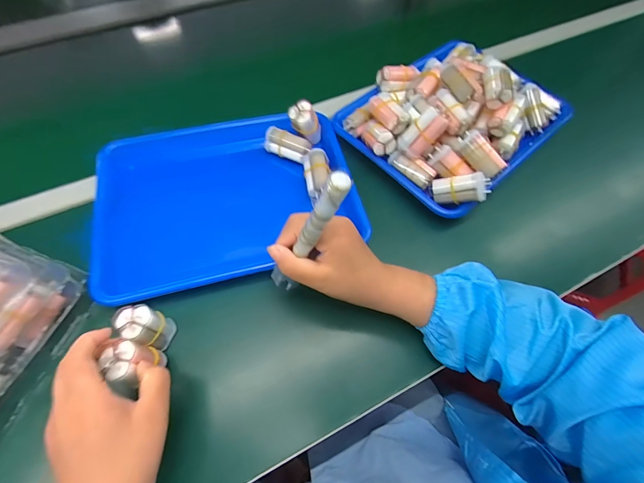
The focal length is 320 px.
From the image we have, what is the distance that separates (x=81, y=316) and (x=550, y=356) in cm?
50.2

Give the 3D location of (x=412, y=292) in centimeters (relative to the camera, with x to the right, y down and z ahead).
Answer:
(8.9, 5.0, 31.8)

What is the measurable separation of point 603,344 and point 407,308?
0.174 m

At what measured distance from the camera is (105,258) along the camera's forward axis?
1.285 ft

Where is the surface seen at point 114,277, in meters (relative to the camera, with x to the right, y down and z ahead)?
(-0.250, 0.043, 0.389)

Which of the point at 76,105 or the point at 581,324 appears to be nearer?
the point at 581,324

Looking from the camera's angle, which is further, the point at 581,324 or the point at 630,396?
the point at 581,324

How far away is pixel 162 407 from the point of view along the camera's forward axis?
0.268 meters

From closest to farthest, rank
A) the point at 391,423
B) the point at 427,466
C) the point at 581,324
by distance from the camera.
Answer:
the point at 581,324 < the point at 427,466 < the point at 391,423

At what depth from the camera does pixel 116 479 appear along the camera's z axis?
231mm

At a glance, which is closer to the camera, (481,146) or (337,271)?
(337,271)

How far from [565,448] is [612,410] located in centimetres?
9.0

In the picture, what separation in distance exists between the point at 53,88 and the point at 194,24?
1162mm

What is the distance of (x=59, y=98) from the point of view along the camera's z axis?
1.497 m

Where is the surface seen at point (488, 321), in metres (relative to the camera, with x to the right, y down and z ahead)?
(0.164, 0.079, 0.318)

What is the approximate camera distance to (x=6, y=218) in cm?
44.5

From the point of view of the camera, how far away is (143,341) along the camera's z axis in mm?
315

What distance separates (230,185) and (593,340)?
49.3cm

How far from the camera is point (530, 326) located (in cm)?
31.6

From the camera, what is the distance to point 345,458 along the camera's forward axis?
0.445 meters

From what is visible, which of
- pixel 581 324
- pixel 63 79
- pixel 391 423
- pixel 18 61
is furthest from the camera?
pixel 63 79

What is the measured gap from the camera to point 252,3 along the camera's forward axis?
6.227ft

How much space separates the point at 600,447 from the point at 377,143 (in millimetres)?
384
